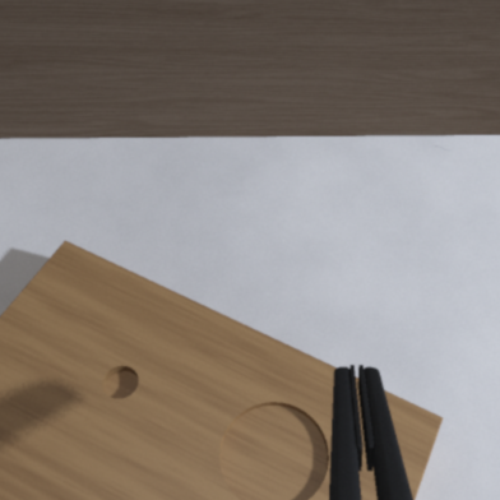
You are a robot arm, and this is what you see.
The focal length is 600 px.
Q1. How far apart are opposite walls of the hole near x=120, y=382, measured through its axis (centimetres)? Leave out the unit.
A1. 1

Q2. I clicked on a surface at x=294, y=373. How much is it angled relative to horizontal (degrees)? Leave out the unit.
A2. 0

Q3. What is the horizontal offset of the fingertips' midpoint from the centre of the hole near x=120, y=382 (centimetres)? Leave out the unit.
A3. 7

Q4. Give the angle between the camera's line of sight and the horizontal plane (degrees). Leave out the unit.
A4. 56

